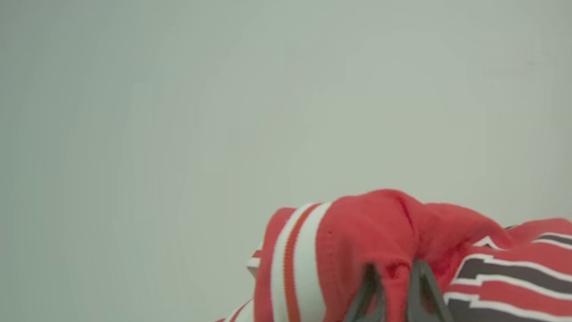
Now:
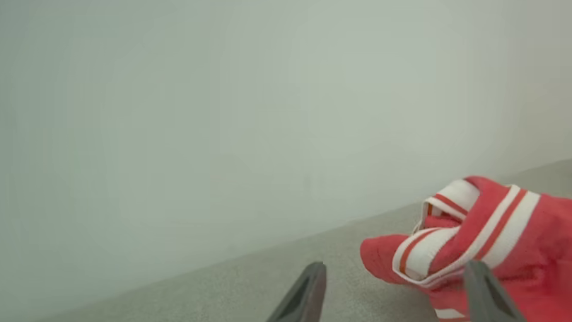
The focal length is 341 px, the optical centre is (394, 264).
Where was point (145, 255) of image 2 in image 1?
out of view
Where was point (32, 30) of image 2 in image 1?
out of view
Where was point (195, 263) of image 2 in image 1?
out of view
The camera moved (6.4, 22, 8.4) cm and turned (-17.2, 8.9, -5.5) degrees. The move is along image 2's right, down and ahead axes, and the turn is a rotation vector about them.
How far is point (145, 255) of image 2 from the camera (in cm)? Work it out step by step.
Same point in image 1: out of view, so can't triangulate
Estimated depth ~ 41.9 cm
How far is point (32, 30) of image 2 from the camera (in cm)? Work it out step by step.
Same point in image 1: out of view, so can't triangulate
Estimated depth ~ 28.4 cm
